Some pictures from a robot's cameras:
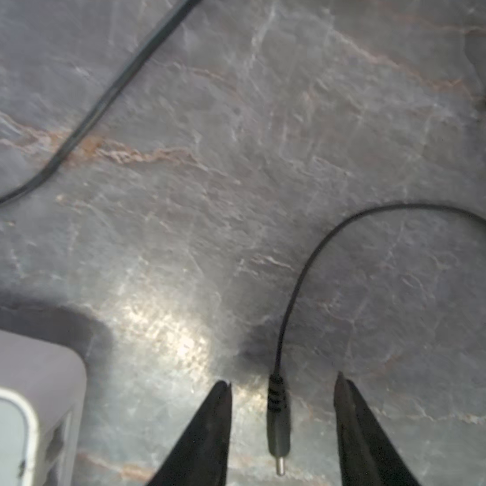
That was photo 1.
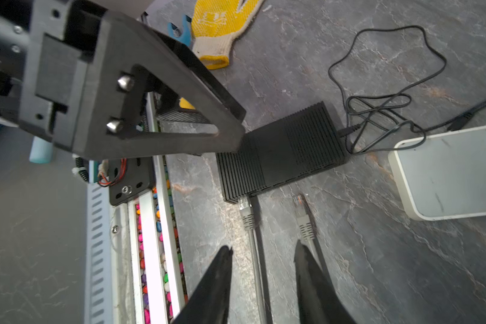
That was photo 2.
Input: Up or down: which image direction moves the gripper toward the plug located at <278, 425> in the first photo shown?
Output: Down.
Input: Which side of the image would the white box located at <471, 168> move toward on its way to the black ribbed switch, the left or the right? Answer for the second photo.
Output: Left.
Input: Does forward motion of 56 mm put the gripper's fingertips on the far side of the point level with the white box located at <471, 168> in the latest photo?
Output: No.
